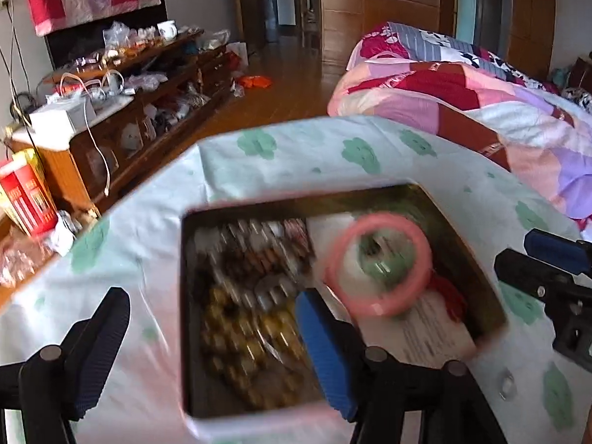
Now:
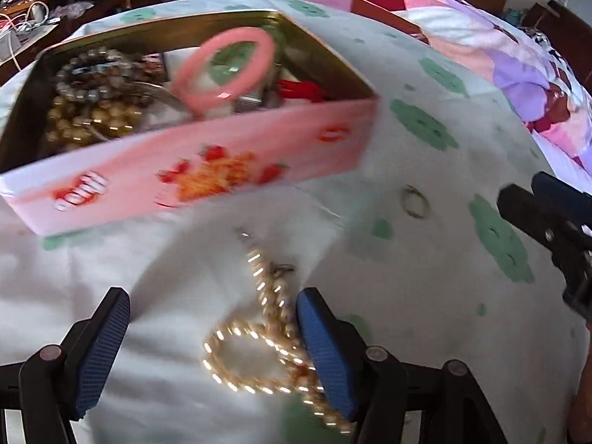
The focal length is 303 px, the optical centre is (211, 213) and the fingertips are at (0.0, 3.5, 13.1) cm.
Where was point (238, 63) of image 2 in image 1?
[390, 262]
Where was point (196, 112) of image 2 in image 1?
[352, 315]
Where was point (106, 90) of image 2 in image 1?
[273, 293]
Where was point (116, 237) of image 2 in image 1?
out of view
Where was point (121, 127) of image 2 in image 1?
[293, 339]
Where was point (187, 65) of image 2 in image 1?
[335, 246]
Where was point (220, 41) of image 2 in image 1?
[372, 226]
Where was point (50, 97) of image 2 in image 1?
[201, 276]
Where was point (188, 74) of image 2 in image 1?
[339, 261]
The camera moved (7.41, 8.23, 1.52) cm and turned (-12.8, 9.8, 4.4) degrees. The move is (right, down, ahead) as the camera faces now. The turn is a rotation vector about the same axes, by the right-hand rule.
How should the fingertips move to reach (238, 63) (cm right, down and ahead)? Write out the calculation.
Same point in image 1: (390, 262)
Lens distortion: too large to triangulate
Depth by eye ~ 18.5 cm
Right of the camera ~ 1.8 cm
Down from the camera ~ -10.0 cm
From the fingertips = (right, down, depth) - fingertips = (1.8, -10.0, 18.5) - (0.0, 3.5, 13.1) = (1.8, -13.5, 5.4) cm
If I closed now, would that point be between the fingertips? no
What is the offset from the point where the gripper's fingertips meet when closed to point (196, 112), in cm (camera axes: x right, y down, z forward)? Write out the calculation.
Same point in image 1: (352, 315)
Lens distortion: too large to triangulate
Depth by eye ~ 18.4 cm
Right of the camera ~ -1.0 cm
Down from the camera ~ -6.4 cm
From the fingertips = (right, down, depth) - fingertips = (-1.0, -6.4, 18.4) - (0.0, 3.5, 13.1) = (-1.0, -9.9, 5.3) cm
If I closed now, would that point be between the fingertips? no
